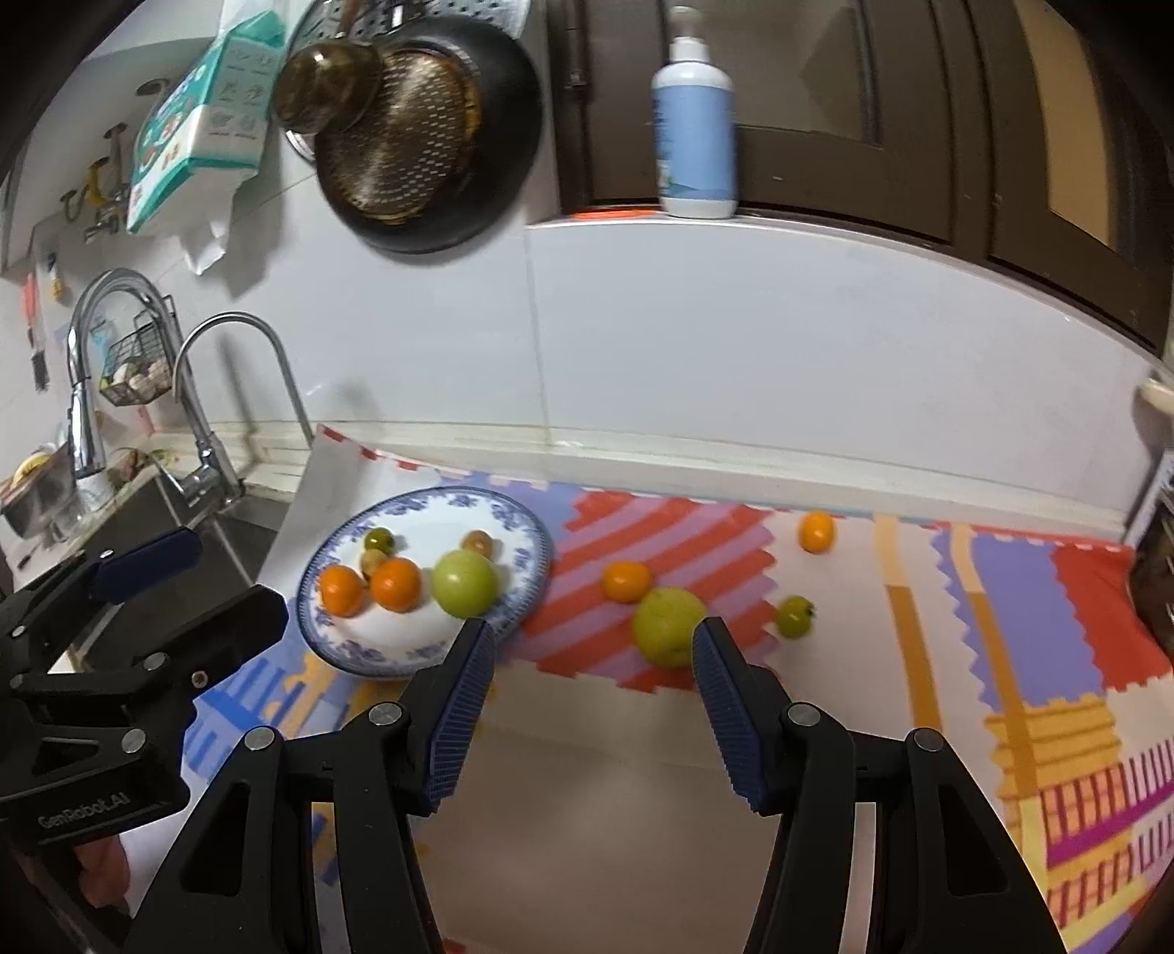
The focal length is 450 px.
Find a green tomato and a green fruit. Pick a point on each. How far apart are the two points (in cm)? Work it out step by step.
Green tomato: at (797, 614), depth ~ 27.1 cm
Green fruit: at (666, 617), depth ~ 25.6 cm
Offset across the image ~ 9.2 cm
Depth offset = 27.1 - 25.6 = 1.5 cm
Straight-line distance = sqrt(offset across the image**2 + depth offset**2) = sqrt(9.2**2 + 1.5**2) = 9.3 cm
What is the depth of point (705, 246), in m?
0.284
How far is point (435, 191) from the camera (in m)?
0.263
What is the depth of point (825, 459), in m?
0.356
